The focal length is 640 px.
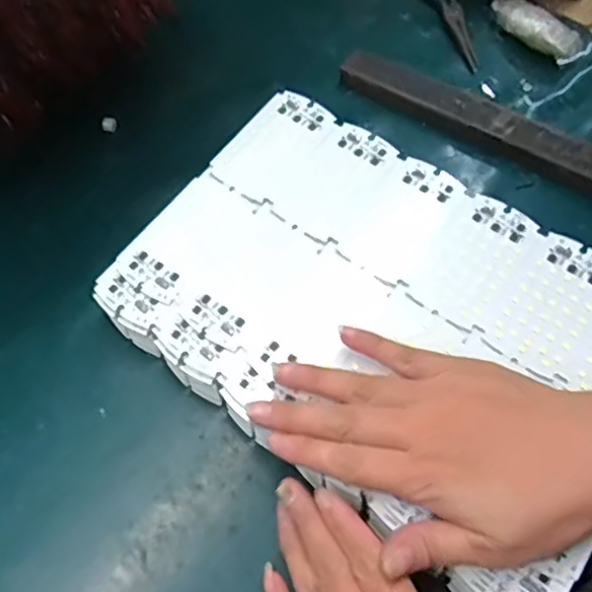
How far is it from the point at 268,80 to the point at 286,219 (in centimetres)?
14.7

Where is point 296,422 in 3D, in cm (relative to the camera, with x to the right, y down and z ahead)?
(0.0, 6.6, 33.4)

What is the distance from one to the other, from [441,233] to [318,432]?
153 millimetres

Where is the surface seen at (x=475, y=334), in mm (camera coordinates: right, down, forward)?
(102, 22, 375)

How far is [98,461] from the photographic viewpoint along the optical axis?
1.190 ft

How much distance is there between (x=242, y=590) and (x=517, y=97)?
40.1 centimetres

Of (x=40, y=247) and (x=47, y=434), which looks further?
(x=40, y=247)

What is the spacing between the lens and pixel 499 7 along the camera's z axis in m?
0.520

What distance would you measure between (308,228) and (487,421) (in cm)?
16.0

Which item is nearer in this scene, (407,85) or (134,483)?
(134,483)

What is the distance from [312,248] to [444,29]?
25.5cm

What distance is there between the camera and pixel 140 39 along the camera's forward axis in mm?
510

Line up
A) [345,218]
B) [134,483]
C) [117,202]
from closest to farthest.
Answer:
1. [134,483]
2. [345,218]
3. [117,202]

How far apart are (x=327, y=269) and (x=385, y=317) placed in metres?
0.046

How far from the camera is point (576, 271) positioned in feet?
1.292

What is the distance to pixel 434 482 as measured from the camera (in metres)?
0.306

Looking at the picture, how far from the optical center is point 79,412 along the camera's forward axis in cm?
37.6

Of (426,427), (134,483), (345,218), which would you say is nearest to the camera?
(426,427)

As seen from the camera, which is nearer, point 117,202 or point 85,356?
point 85,356

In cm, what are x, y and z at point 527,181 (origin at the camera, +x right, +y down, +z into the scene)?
(16.4, -8.1, 47.1)

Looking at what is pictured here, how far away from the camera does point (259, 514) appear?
1.161 ft

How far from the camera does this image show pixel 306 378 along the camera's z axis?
0.343 meters

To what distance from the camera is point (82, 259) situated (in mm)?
426
